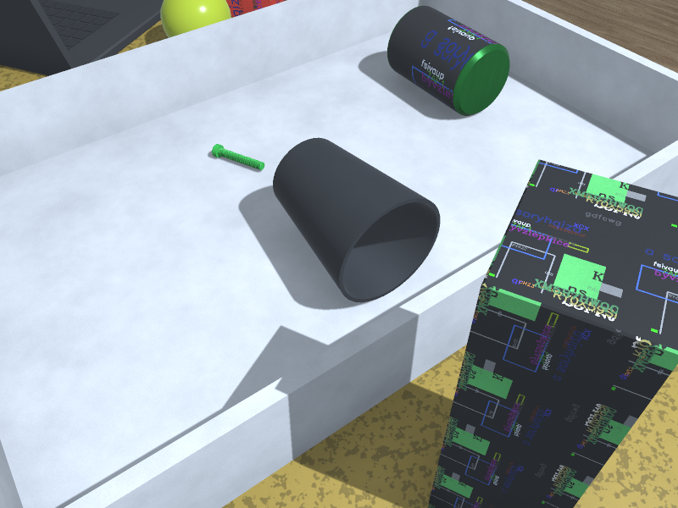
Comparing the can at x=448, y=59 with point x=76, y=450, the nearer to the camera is point x=76, y=450.
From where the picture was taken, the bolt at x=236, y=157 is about 55 centimetres away.
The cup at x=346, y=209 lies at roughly 40 centimetres from the camera.
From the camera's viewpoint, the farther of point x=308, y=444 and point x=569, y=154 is point x=569, y=154.
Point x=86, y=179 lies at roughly 55 centimetres from the camera.
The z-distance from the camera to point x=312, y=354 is 41 centimetres.
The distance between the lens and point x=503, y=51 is 57 centimetres.
